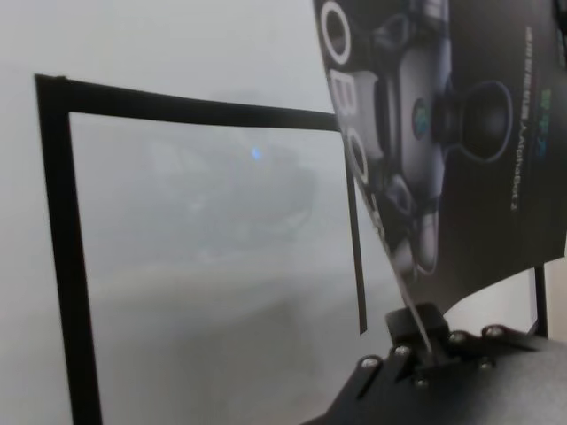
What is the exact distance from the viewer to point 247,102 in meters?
0.36

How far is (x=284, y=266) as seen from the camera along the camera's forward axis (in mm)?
399

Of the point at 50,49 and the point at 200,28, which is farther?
the point at 200,28

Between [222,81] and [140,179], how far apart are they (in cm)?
9.5

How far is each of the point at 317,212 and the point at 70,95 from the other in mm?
232

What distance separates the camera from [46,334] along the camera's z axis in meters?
0.24

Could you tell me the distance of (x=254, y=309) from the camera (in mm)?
367

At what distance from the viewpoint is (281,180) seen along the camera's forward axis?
15.61 inches

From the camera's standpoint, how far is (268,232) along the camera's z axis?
383 mm

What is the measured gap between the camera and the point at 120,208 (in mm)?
275

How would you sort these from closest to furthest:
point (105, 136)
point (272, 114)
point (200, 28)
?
point (105, 136) < point (200, 28) < point (272, 114)

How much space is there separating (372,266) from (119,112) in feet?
1.04

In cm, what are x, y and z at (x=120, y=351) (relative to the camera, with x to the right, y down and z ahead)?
(-8.7, 6.6, 27.4)

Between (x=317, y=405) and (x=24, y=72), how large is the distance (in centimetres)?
32.2

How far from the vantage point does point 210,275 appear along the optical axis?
33.0cm

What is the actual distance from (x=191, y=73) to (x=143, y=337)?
0.15 m

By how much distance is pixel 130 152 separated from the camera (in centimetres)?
28.1

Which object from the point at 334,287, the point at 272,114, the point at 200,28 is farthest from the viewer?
the point at 334,287

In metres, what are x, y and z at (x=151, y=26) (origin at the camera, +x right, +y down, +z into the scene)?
(-0.076, -0.108, 0.294)

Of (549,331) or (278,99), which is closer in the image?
(278,99)

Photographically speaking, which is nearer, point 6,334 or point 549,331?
point 6,334

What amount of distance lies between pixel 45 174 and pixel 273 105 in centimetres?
18.6

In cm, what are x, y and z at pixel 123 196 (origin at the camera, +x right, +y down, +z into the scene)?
(-8.6, -1.4, 27.8)
